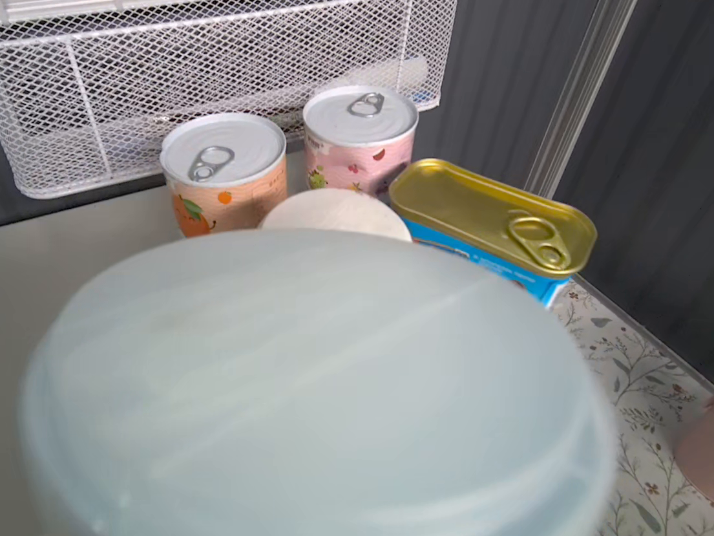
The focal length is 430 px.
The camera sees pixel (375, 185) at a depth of 278 millimetres.
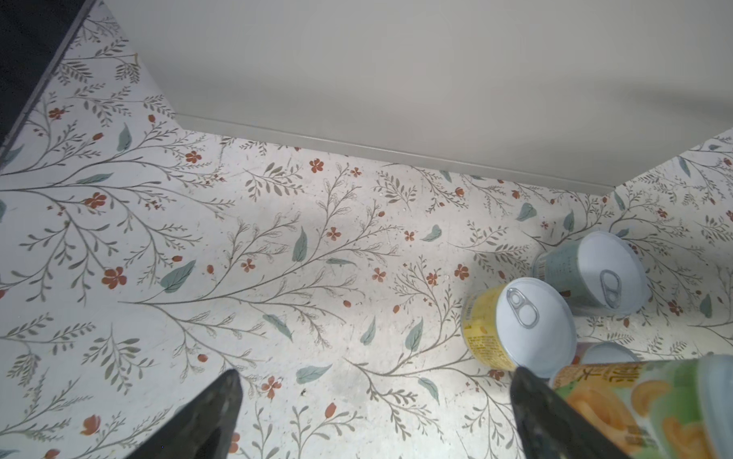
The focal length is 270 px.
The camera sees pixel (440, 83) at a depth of 226 millimetres.
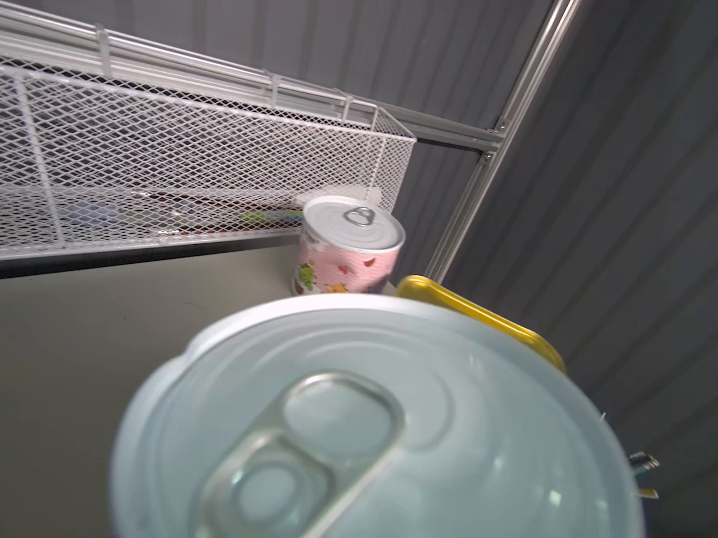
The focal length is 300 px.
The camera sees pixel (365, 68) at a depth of 400 millimetres.
